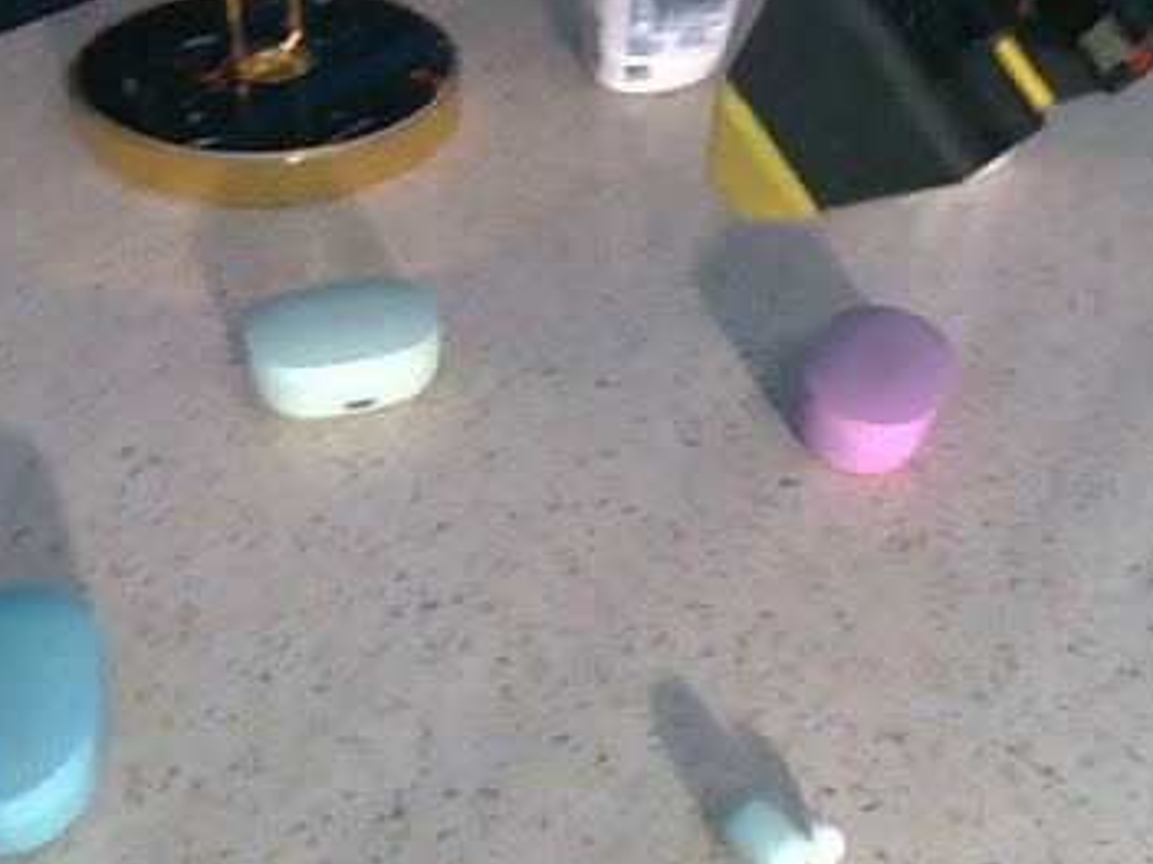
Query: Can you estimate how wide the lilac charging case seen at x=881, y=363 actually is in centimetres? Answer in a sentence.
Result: A grasp on the lilac charging case seen at x=881, y=363 requires a jaw opening of about 3.9cm.
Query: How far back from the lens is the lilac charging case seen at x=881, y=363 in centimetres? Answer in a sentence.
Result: The distance from the camera to the lilac charging case seen at x=881, y=363 is 38.0cm.
